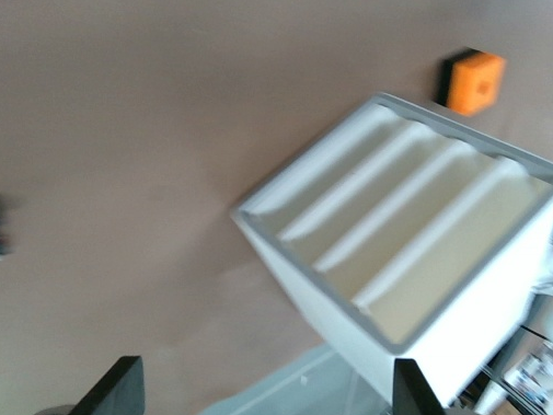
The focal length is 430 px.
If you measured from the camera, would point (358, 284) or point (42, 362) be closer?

point (358, 284)

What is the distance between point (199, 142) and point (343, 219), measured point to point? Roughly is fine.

approx. 0.20 meters

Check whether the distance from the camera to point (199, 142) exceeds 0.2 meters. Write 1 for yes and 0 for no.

1

